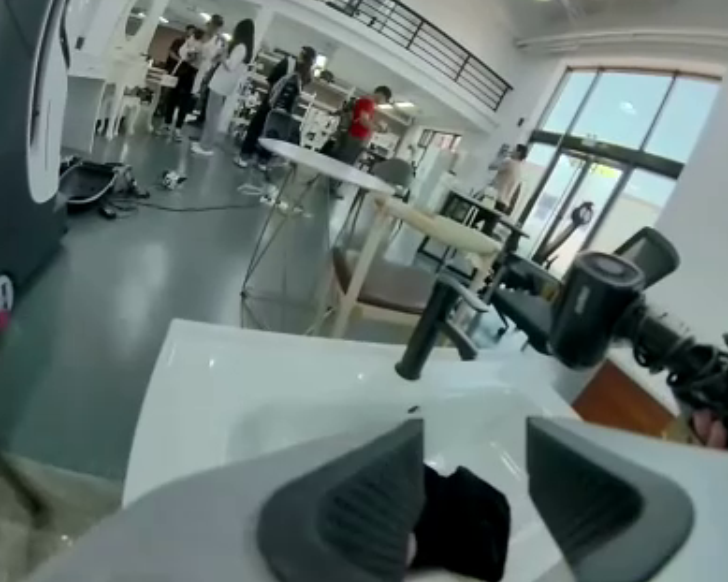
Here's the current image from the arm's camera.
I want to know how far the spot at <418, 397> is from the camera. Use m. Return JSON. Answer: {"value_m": 0.447}
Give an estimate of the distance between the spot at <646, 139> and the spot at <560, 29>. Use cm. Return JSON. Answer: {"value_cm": 312.8}
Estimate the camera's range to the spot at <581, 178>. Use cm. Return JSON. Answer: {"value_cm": 366.2}
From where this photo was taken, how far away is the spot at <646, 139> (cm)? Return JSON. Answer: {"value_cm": 251.7}
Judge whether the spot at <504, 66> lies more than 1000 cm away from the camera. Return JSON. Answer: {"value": false}
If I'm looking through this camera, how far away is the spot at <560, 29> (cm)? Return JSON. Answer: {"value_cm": 339.0}
